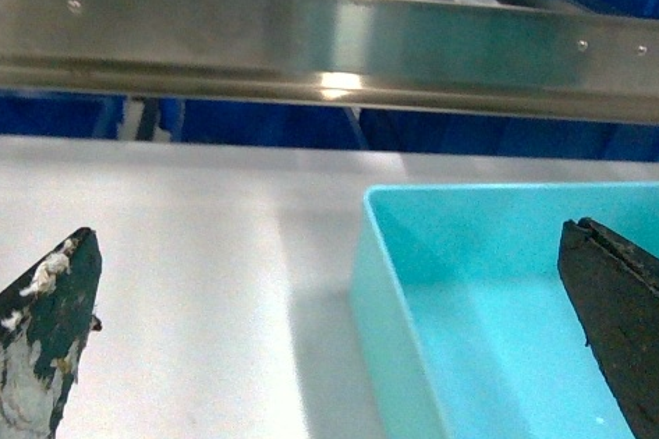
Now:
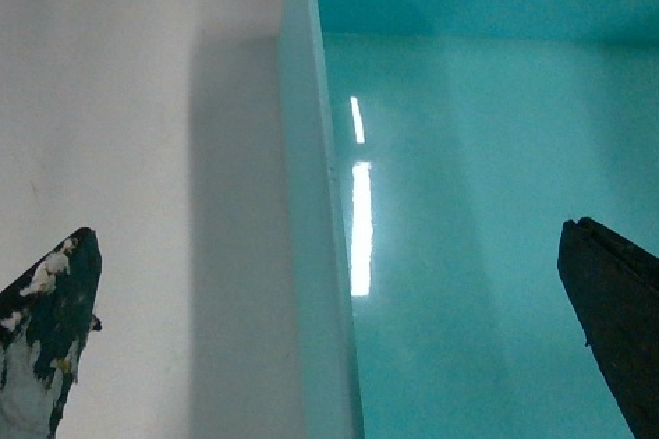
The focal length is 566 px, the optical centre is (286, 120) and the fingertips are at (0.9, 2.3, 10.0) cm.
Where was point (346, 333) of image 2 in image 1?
out of view
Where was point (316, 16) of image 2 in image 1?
[392, 267]
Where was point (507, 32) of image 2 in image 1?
[507, 272]
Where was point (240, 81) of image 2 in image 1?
[326, 326]
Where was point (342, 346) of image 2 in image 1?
out of view
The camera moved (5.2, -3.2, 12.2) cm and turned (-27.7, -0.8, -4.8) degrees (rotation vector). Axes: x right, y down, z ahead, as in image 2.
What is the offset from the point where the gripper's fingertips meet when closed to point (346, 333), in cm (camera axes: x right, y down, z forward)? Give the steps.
In image 1: out of view, so can't triangulate
Estimated depth ≈ 14.7 cm
Right of the camera = (x - centre x) * depth / focal length = (346 - 286) * 14.7 / 566 = 1.6 cm
Down from the camera = (y - centre y) * depth / focal length = (333 - 120) * 14.7 / 566 = 5.5 cm
From the fingertips = (right, down, depth) - fingertips = (1.6, 5.5, 14.7) - (0.9, 2.3, 10.0) = (0.7, 3.2, 4.7) cm
Between the fingers? no
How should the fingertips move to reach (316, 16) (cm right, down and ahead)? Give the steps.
In image 1: (392, 267)
Lens distortion: small
Corrected for the turn = (392, 267) rotated by (27.7, 0.8, 4.8) degrees = (398, -3)
Shift in x = 398 - 316 = 82 px
Pixels from centre = 398 - 286 = 112 px
Depth = (focal length * move right - pixels from centre * move ahead) / shift = (566 * 5.2 - 112 * 12.2) / 82 = (2943.2 - 1366.4) / 82 = 1576.8 / 82 = 19.2 cm
Right of the camera = (x - centre x) * depth / focal length = (316 - 286) * 19.2 / 566 = 1.0 cm
Down from the camera = (y - centre y) * depth / focal length = (16 - 120) * 19.2 / 566 = -3.5 cm
From the fingertips = (right, down, depth) - fingertips = (1.0, -3.5, 19.2) - (0.9, 2.3, 10.0) = (0.1, -5.8, 9.2) cm
Between the fingers? no
